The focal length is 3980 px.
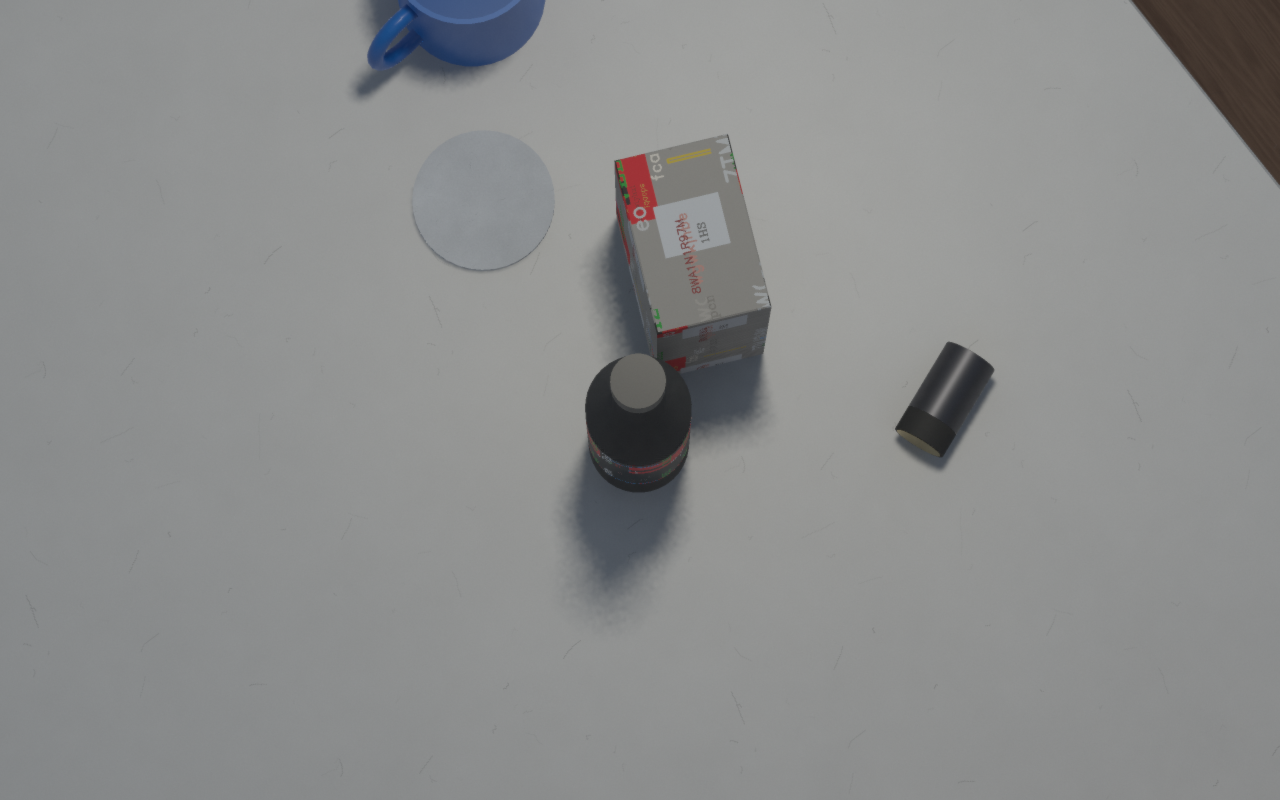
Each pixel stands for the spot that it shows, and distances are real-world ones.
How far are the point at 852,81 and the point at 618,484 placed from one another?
0.286 metres

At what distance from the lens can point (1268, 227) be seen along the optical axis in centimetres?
239.0

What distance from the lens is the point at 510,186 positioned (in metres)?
2.390

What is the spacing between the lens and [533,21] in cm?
238.4

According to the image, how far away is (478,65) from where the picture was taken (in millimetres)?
2404

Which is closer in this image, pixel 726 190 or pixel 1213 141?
pixel 726 190

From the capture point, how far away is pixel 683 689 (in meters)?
2.347

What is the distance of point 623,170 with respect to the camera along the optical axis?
2.233 m

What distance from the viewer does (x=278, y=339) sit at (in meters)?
2.380

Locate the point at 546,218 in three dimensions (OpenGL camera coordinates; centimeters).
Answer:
(-5.6, 10.9, -238.7)

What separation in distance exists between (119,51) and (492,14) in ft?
0.826

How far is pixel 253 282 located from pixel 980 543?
1.513 feet

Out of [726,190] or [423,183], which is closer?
[726,190]

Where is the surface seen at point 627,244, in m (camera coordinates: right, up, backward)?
(-0.007, 0.091, -2.326)

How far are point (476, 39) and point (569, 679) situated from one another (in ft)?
1.250

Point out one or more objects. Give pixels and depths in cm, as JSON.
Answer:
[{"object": "mug", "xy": [457, 31], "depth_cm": 232.2}, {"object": "coaster", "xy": [483, 200], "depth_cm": 238.9}]

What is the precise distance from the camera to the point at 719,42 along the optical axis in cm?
240.8
